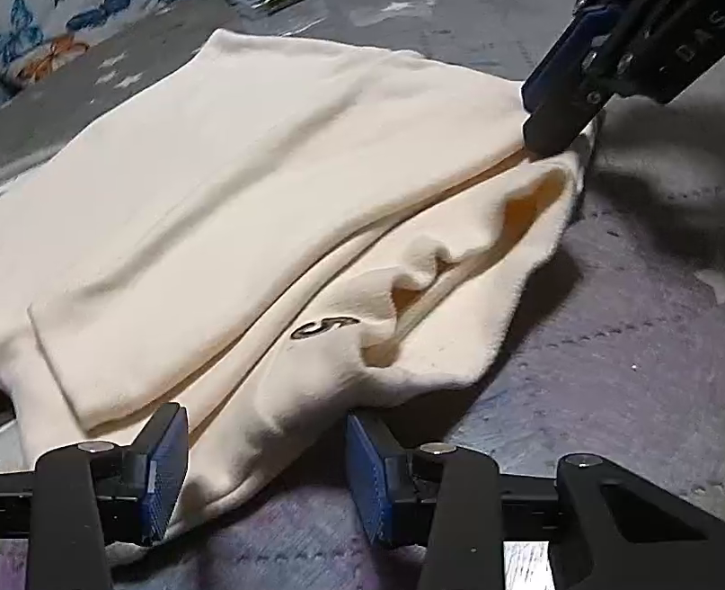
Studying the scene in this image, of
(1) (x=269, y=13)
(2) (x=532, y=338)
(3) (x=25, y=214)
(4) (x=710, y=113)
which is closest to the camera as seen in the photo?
(2) (x=532, y=338)

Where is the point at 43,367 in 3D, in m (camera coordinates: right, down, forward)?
(-0.114, 0.027, 0.221)

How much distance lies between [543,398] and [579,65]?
12.2 centimetres

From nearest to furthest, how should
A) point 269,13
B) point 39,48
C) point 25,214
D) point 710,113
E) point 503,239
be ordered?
point 503,239 < point 710,113 < point 25,214 < point 269,13 < point 39,48

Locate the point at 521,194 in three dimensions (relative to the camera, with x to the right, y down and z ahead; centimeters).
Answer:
(5.3, -3.2, 21.6)

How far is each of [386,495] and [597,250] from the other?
14.5 centimetres

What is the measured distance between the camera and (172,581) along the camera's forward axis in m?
0.164

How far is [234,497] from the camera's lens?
0.576 feet

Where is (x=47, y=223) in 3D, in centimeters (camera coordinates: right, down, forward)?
(-17.3, -3.9, 33.8)

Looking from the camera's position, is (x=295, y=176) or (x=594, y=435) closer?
(x=594, y=435)

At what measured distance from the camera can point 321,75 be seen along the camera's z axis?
37.4 centimetres

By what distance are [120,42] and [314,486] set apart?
1.912 ft

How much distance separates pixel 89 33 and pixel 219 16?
5.118ft

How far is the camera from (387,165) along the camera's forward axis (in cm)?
26.0

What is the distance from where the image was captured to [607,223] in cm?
22.8

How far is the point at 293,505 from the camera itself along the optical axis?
17.6cm

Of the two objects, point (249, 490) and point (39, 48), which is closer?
point (249, 490)

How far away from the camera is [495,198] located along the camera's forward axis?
0.228 m

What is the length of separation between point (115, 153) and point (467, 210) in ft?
0.801

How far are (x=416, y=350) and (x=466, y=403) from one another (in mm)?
22

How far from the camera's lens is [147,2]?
6.437 feet

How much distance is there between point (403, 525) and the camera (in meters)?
0.102

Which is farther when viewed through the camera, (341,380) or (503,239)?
(503,239)
